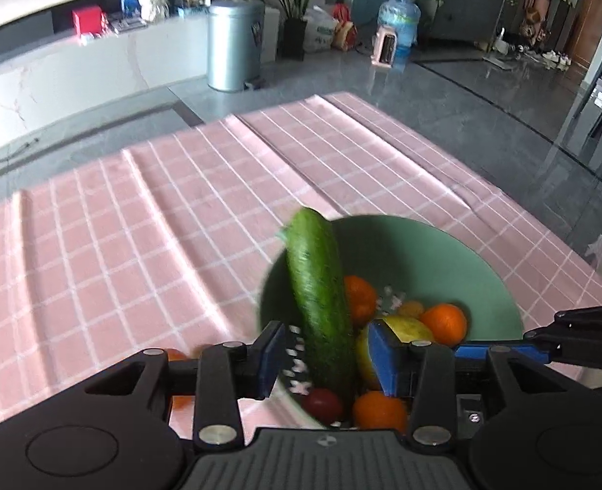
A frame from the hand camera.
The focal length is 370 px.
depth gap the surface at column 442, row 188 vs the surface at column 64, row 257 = 138 mm
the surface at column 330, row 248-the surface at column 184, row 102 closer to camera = The surface at column 330, row 248
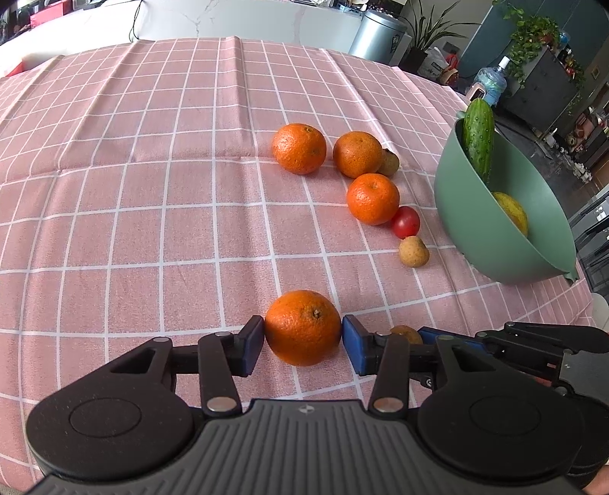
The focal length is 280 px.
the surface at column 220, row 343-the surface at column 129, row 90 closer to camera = The surface at column 220, row 343
